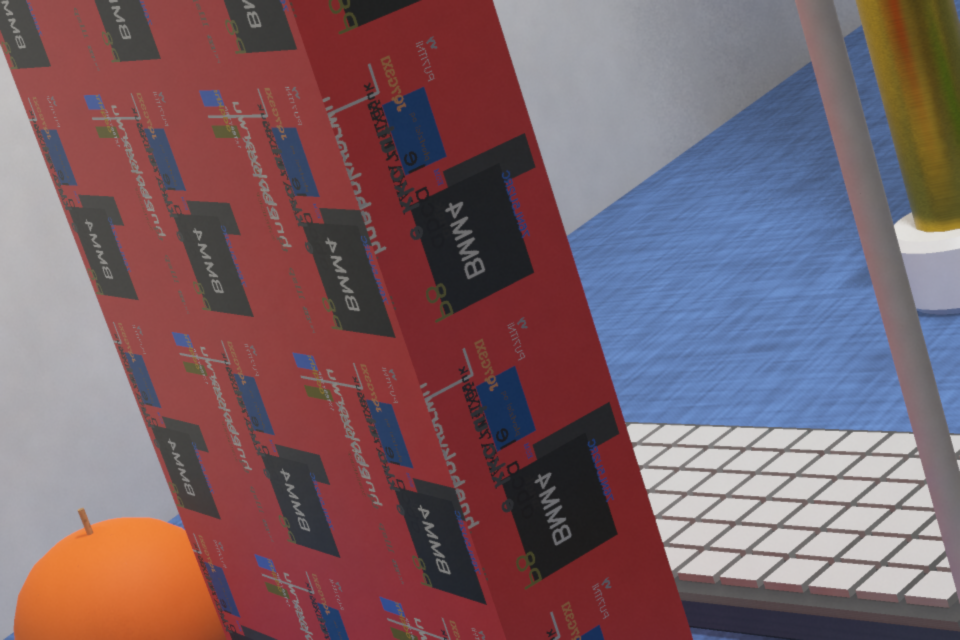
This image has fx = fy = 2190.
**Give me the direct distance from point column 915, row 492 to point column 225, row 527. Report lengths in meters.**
About 0.243 meters, straight-line.

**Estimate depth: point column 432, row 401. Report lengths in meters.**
I'd estimate 0.552 meters.

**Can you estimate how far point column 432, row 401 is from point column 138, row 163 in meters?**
It's about 0.136 meters.

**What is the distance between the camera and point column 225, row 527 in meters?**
Point column 225, row 527 sits about 0.698 meters away.

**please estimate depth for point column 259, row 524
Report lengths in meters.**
0.674 meters from the camera.

